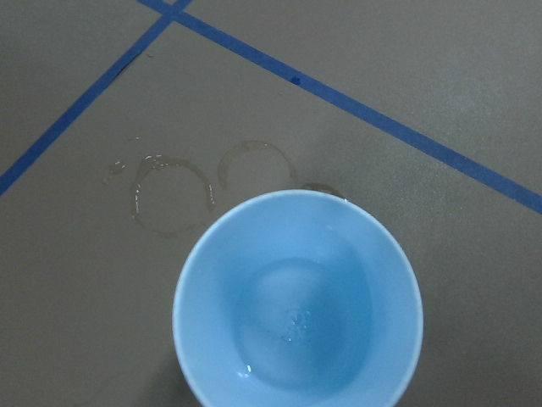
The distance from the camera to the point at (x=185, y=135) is 9.5 inches.
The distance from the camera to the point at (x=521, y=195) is 8.6 inches.
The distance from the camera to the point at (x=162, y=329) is 7.9 inches.
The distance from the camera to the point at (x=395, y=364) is 4.8 inches.
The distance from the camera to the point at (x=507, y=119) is 9.2 inches.
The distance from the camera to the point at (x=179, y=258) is 8.4 inches.
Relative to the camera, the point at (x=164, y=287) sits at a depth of 8.2 inches.
